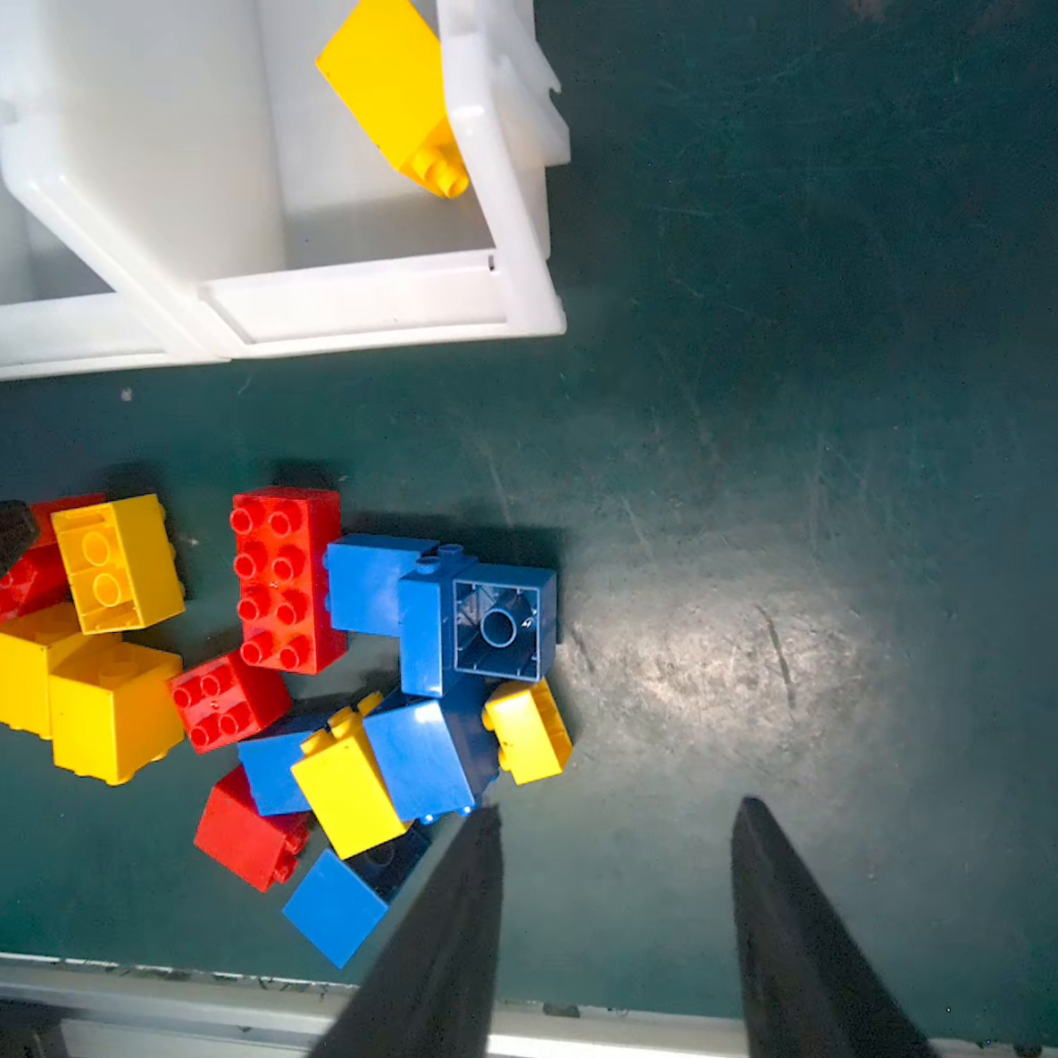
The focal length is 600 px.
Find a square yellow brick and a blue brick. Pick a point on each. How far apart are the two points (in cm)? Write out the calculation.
Square yellow brick: at (520, 716), depth ≈ 22.0 cm
Blue brick: at (365, 560), depth ≈ 22.3 cm
Offset in the image plane ≈ 7.9 cm
Depth offset = 22.3 - 22.0 = 0.3 cm
Total distance = sqrt(offset in the image plane^2 + depth offset^2) = sqrt(7.9^2 + 0.3^2) = 7.9 cm
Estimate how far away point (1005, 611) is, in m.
0.194
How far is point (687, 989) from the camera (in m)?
0.240
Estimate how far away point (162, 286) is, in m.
0.177
